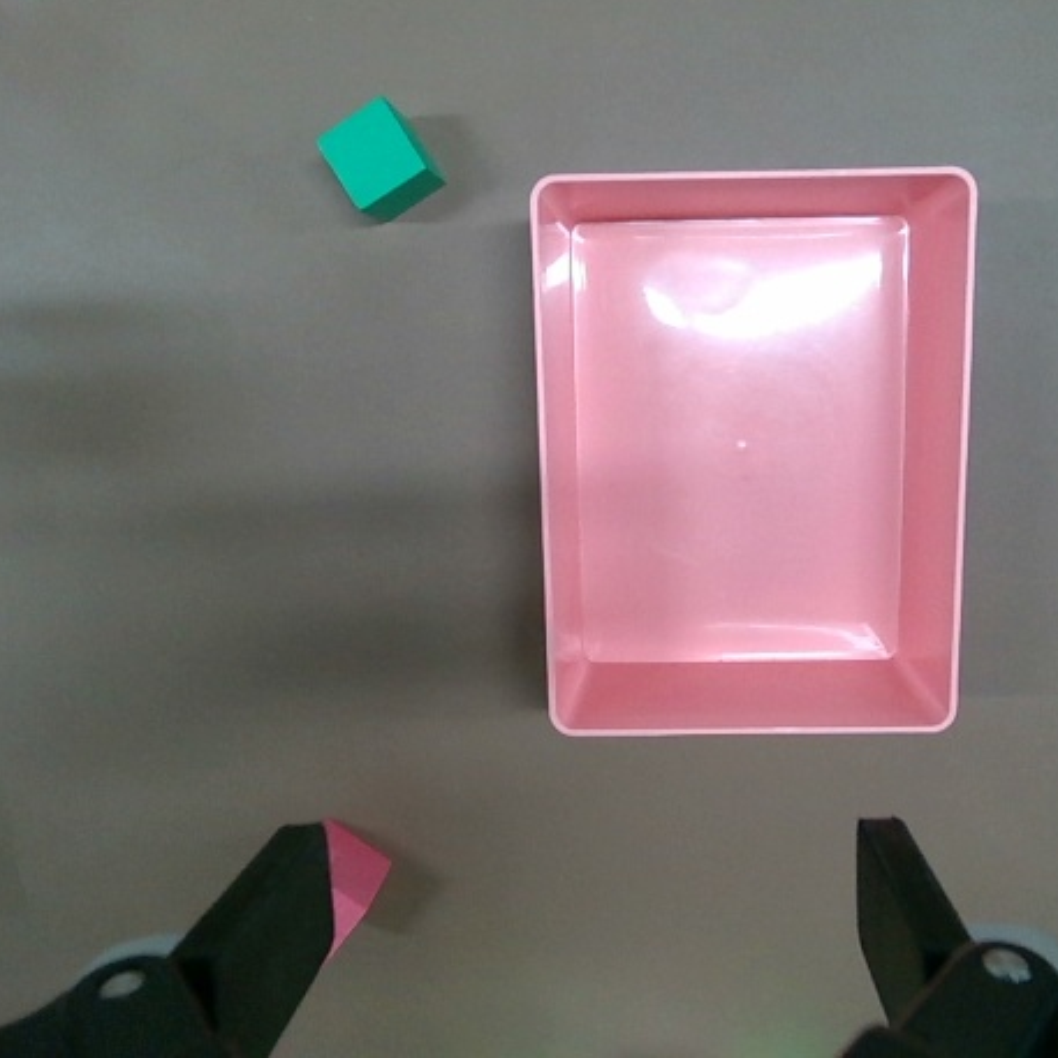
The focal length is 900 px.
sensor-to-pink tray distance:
0.589 m
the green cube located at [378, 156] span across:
0.054 m
